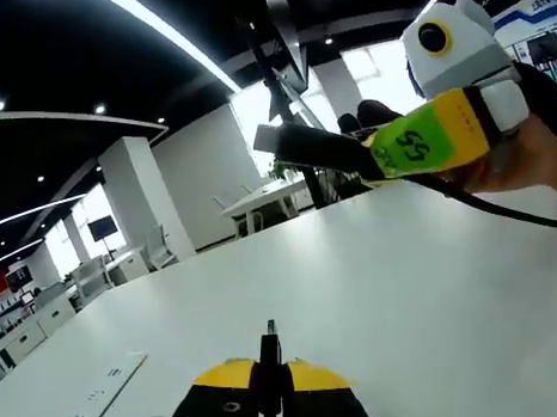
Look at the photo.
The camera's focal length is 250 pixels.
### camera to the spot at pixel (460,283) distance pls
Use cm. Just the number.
15.0

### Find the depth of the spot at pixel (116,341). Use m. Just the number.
0.289

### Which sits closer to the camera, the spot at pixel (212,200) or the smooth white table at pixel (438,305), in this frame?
smooth white table at pixel (438,305)

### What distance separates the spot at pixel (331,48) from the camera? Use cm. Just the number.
390.4

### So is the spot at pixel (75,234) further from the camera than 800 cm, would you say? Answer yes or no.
no

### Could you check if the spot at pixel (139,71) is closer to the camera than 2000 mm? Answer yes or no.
no

